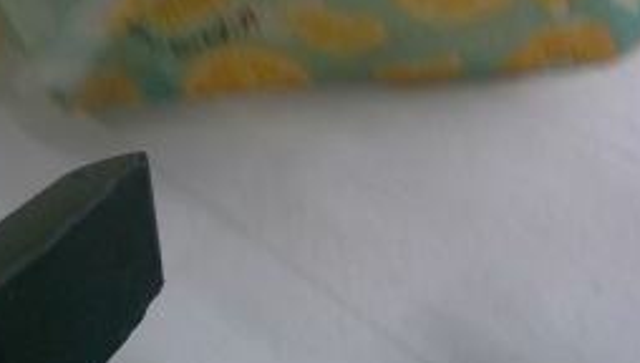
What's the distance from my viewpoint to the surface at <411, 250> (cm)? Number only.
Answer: 17.3
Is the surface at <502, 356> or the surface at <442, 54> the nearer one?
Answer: surface at <502, 356>
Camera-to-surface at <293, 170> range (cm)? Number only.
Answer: 19.2
